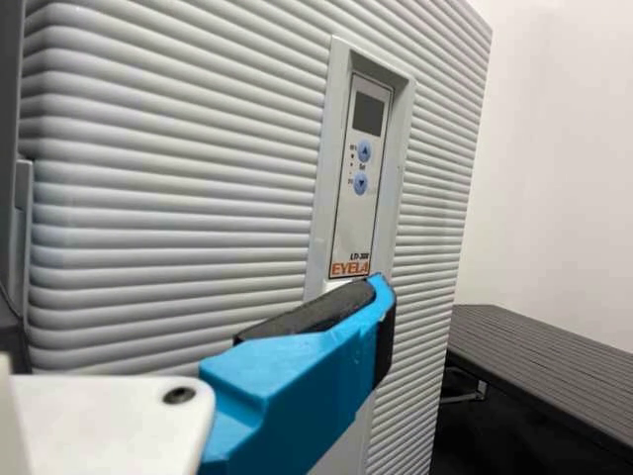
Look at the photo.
Query: Does the dark display at pixel [368, 112] fall at a range of less than 36 centimetres from the camera? Yes or no?
Result: Yes
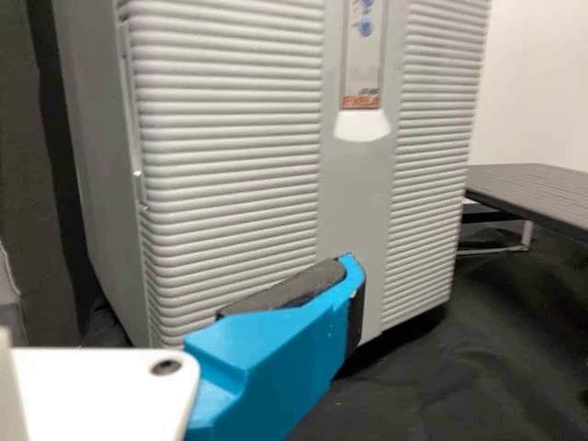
Query: Does the point at [467, 313] fall at a range of less than 100 centimetres from the camera? Yes or no?
Result: Yes
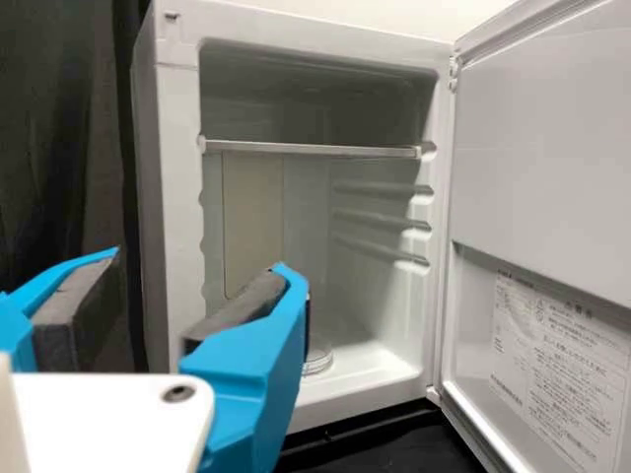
Query: Does the point at [419, 459] fall at a range of less than 120 centimetres from the camera? Yes or no?
Result: Yes
